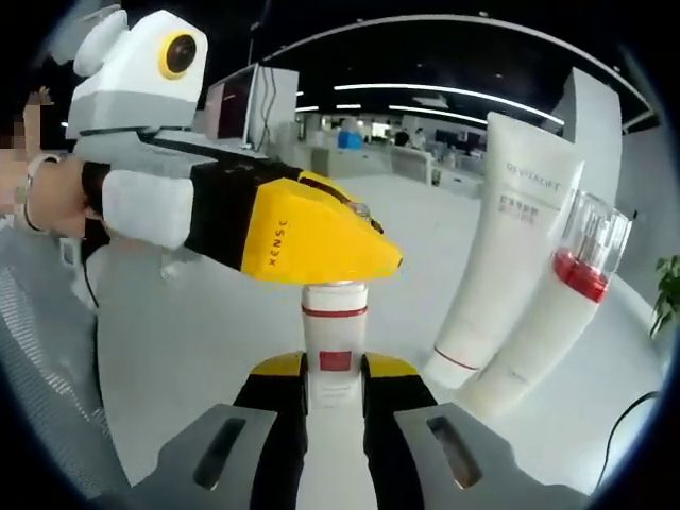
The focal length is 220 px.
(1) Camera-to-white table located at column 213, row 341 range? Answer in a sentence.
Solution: From the lens, the white table located at column 213, row 341 is about 167 millimetres away.
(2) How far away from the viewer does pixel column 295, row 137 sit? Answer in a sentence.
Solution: The distance from the camera to pixel column 295, row 137 is 3526 millimetres.
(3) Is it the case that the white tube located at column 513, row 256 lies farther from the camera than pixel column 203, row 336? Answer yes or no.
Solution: No.
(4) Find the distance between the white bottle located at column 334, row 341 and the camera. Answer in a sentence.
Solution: The camera's distance to the white bottle located at column 334, row 341 comes out to 93 millimetres.
